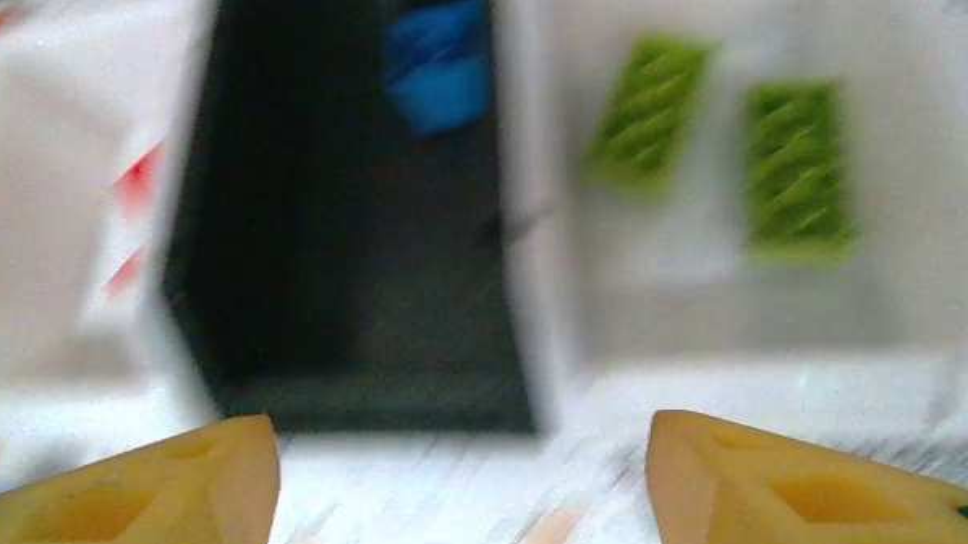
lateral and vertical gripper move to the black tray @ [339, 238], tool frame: 51 mm to the left; 60 mm down
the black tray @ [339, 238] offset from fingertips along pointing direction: 178 mm
